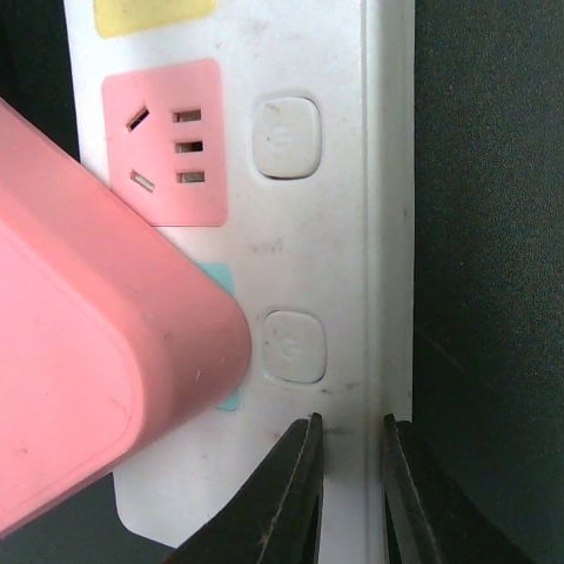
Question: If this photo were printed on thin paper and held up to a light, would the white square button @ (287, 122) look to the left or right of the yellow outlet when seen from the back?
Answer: left

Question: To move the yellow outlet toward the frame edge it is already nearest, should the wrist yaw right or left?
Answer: right

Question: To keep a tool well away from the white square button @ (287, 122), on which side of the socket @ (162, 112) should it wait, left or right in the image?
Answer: left

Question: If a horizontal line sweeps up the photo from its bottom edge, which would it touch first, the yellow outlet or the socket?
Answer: the socket

